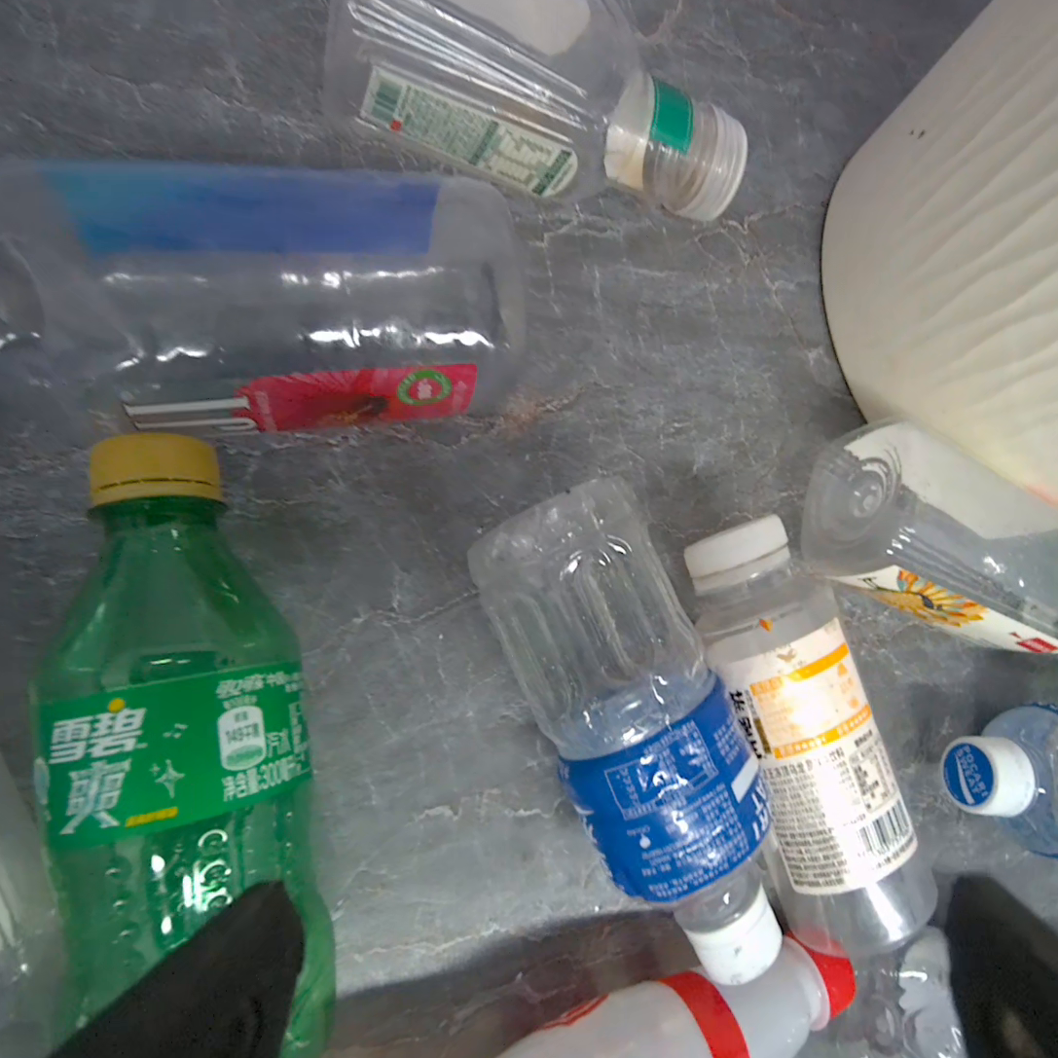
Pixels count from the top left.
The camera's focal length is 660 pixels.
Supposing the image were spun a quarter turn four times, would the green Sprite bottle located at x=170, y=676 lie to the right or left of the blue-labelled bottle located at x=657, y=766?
left
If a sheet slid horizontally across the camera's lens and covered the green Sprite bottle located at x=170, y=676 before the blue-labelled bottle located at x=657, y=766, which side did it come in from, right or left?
left
